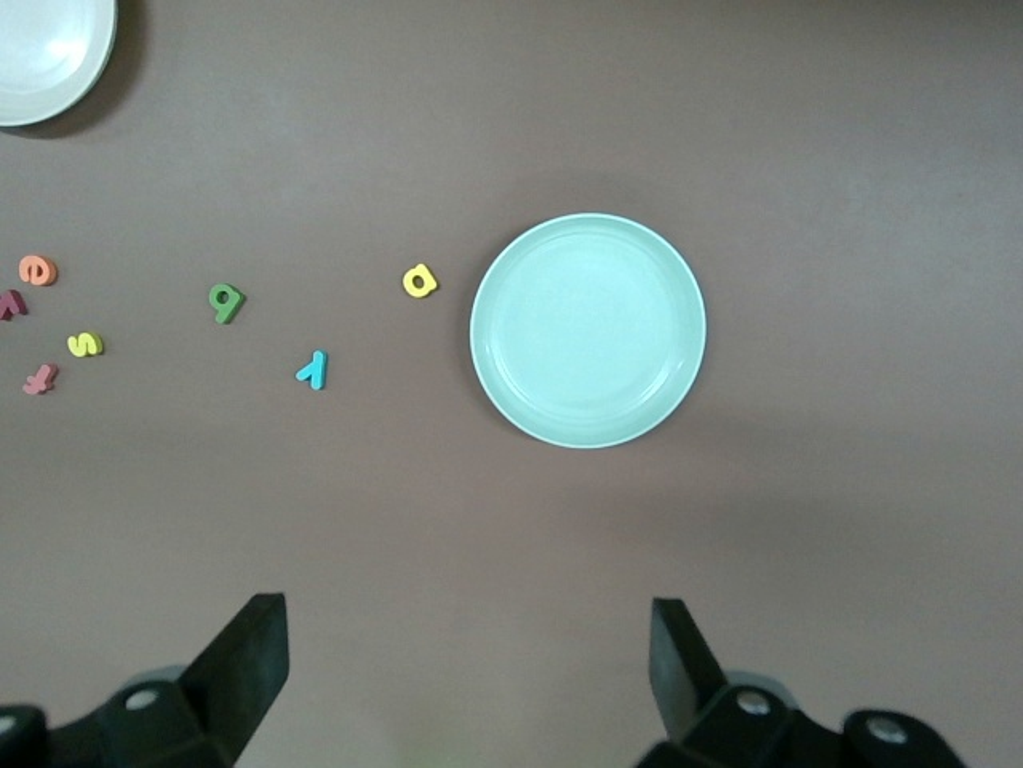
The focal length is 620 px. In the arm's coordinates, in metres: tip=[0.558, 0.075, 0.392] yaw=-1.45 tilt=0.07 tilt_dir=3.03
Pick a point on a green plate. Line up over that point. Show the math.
Green plate: pixel (587, 332)
Spot straight below the gripper: (505, 375)
Error right in the picture ~ 0.072 m
Error up in the picture ~ 0.037 m
Picture right, in the arm's axes = (cos(yaw), sin(yaw)) = (cos(-1.45), sin(-1.45)) = (0.121, -0.993)
Picture up, in the arm's axes = (-sin(yaw), cos(yaw)) = (0.993, 0.121)
Move = error right * picture right + error up * picture up = 0.072 * (0.121, -0.993) + 0.037 * (0.993, 0.121) = (0.045, -0.067) m
New position = tip + move = (0.558, 0.075) + (0.045, -0.067) = (0.603, 0.008) m
Length of the move = sqrt(0.045**2 + (-0.067)**2) = 0.081 m
Lined up before the move (within 0.02 m)? 0.081 >= 0.02, so no
